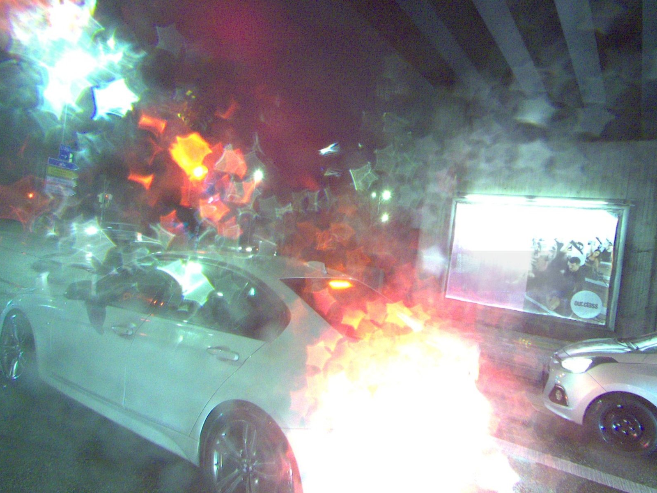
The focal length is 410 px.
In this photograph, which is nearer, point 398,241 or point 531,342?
point 531,342

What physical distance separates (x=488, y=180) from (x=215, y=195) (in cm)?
787

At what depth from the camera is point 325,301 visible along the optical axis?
9.36ft

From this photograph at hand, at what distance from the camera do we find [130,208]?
50284 millimetres

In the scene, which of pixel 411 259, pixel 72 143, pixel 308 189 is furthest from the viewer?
pixel 308 189

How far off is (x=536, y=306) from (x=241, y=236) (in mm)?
59834

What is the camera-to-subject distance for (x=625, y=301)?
8.95 m

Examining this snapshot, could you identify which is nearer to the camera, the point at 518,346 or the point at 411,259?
the point at 518,346

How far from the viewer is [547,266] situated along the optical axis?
9.65 meters

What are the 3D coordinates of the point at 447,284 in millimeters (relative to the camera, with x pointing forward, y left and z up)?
(10718, -3167, -983)

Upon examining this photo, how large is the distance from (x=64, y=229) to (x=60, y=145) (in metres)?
23.3

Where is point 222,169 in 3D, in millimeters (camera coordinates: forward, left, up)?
(62903, 16274, 11431)

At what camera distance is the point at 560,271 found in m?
9.53

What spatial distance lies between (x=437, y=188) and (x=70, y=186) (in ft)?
77.3

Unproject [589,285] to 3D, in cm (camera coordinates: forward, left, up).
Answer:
(918, -596, -86)

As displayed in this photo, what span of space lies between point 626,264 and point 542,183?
2.53 m

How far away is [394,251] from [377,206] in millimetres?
21492

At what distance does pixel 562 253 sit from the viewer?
952cm

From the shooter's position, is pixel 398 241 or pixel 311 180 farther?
pixel 311 180

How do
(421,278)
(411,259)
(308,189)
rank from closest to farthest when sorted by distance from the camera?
(421,278)
(411,259)
(308,189)

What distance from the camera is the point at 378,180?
3946 cm

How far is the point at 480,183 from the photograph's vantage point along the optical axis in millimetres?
10679

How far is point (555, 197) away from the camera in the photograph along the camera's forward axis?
9214 mm
